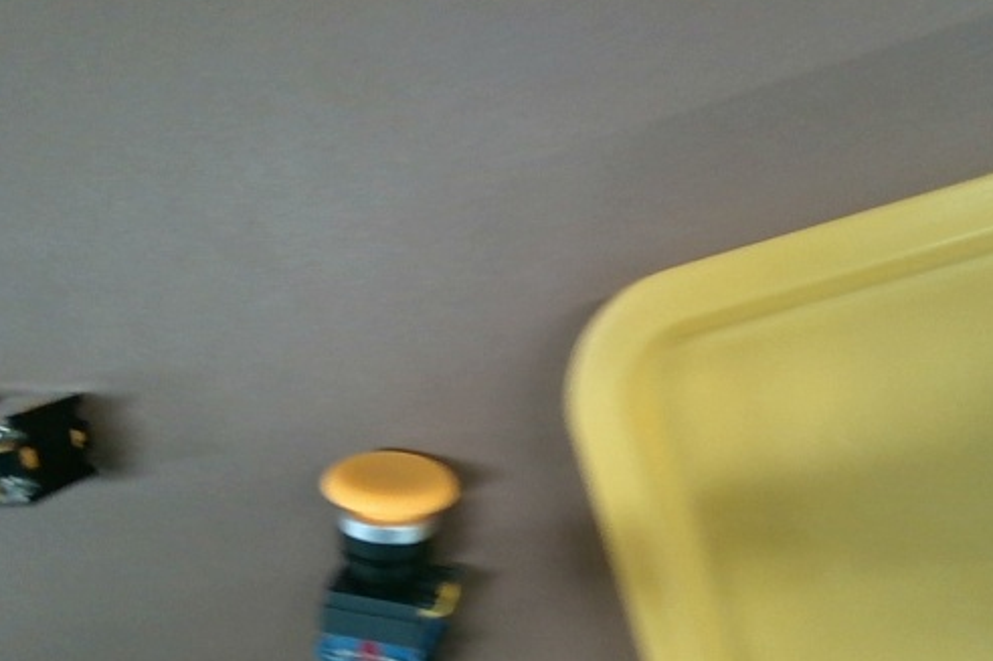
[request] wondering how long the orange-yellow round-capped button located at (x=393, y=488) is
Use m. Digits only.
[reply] 0.042
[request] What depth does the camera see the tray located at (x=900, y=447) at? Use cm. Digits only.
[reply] 24.8
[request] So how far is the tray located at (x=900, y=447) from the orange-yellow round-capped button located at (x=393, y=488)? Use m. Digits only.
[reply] 0.160
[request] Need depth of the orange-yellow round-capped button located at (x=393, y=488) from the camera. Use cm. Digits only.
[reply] 24.0
